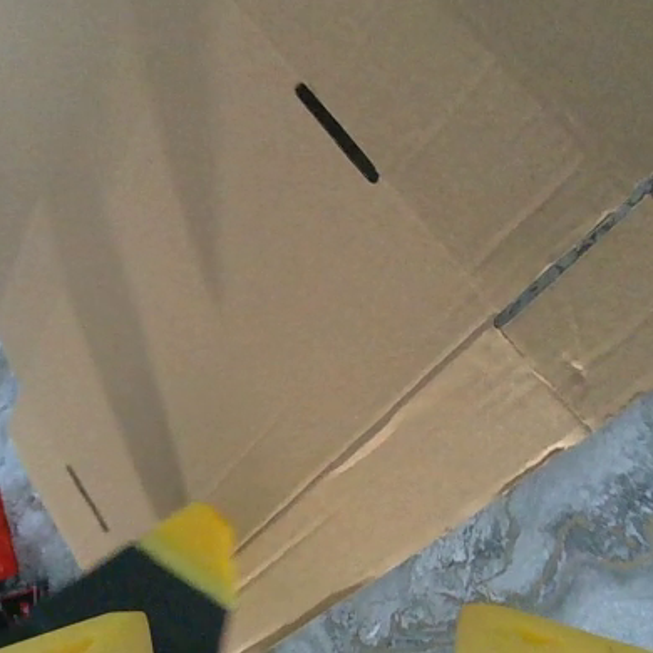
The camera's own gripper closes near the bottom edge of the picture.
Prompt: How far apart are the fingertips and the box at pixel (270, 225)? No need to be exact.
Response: The box at pixel (270, 225) is located 0.15 meters from the end effector's fingertips.

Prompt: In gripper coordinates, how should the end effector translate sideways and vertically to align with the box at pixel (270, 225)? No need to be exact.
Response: Aligning the claw with the box at pixel (270, 225) in the end effector's frame takes 0.01 meters to the left and 0.03 meters up.

